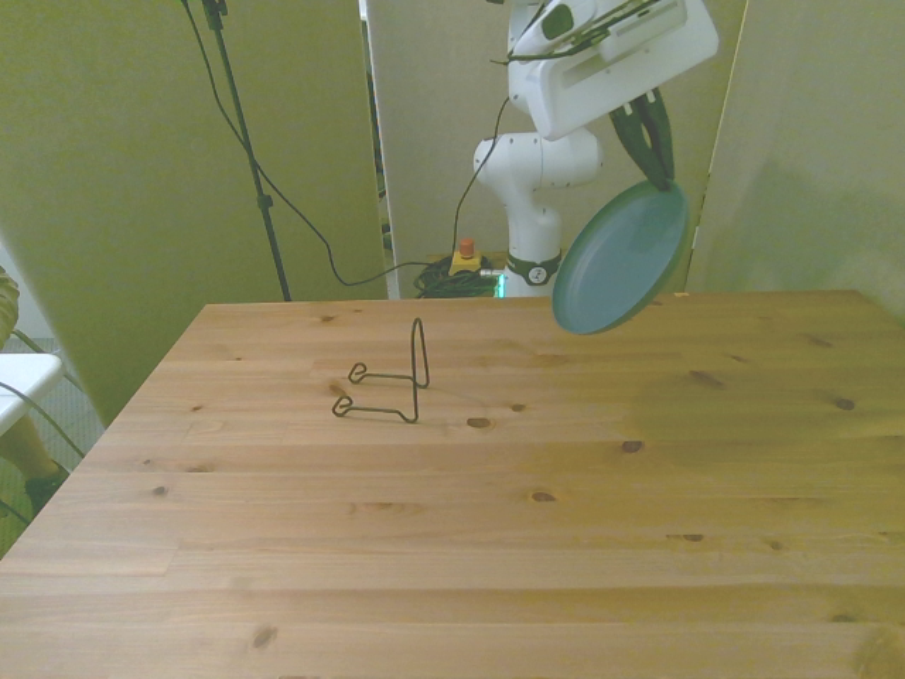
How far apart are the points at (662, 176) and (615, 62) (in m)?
0.123
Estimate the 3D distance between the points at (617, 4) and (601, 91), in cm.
7.3
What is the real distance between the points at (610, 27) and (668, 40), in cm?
6.7
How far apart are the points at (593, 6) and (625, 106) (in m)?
0.099
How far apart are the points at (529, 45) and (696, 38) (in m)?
0.173
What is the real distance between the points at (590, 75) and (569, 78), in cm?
2.1
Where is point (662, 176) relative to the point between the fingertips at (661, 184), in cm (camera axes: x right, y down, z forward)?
-0.4, -0.5, -1.3
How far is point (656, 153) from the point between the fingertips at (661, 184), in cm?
3.5
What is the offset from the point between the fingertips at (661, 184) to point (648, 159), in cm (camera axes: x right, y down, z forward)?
-2.1, -2.1, -2.0
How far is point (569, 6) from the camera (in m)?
0.504
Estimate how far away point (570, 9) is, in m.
0.505
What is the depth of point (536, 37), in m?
0.509
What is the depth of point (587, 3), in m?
0.502
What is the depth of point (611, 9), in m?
0.504
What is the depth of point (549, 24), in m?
0.507
